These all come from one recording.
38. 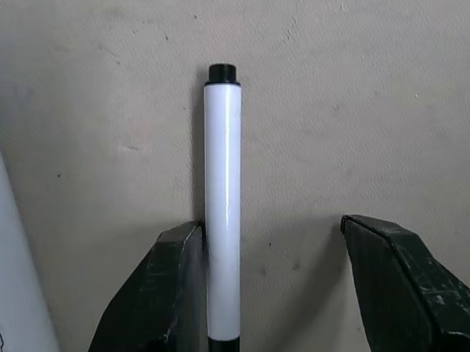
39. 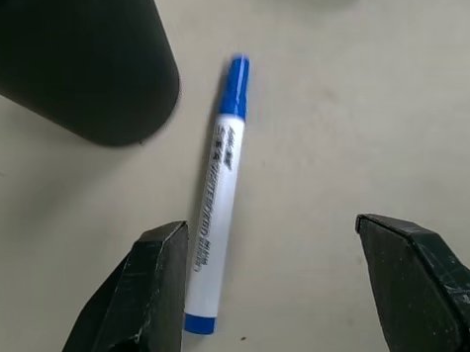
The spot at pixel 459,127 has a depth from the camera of 18 cm.
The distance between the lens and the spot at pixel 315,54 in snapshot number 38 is 10 cm.
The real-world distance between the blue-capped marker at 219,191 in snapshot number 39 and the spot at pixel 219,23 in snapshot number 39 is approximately 8 cm.
